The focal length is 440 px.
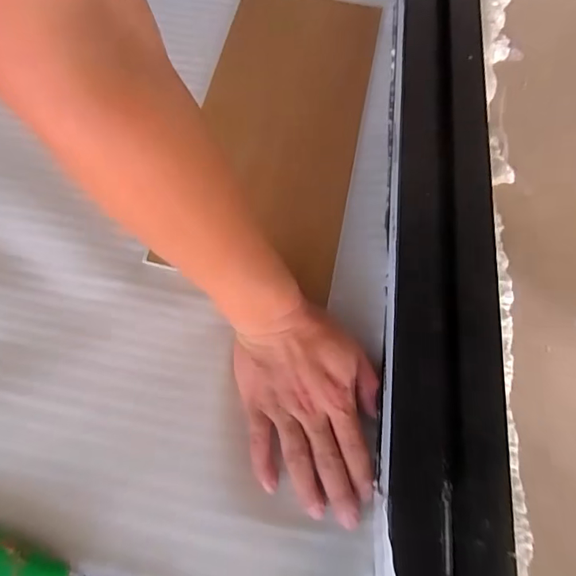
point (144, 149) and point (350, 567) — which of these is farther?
point (350, 567)

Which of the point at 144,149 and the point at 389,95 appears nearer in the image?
the point at 144,149

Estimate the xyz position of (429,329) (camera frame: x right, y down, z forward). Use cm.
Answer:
(11.6, 3.2, 39.1)

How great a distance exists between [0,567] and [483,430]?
0.37 metres

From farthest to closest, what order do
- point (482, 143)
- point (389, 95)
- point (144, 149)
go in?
point (389, 95)
point (482, 143)
point (144, 149)

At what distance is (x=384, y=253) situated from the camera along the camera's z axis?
0.43m

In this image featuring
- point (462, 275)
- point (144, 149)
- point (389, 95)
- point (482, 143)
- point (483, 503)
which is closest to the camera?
point (144, 149)

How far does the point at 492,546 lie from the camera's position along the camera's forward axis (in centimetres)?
34.4

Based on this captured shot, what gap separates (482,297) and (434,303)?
38 mm

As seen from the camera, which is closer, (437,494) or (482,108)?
(437,494)

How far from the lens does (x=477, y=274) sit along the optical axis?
1.319 feet

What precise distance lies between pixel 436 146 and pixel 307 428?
292 mm

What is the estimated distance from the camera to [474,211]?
1.374ft

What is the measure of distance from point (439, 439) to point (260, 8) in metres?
0.54

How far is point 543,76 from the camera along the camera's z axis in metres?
0.54

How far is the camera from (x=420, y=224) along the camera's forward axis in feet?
1.38

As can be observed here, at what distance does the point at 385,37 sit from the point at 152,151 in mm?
455

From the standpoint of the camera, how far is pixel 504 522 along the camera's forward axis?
34.8 cm

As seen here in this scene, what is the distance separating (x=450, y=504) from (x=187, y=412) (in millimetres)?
214

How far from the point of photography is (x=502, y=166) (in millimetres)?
475

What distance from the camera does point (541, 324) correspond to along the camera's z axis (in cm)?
46.0

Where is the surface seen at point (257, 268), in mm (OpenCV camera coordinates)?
(-23, -15, 316)

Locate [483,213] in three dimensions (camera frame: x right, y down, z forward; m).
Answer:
(0.174, -0.070, 0.421)
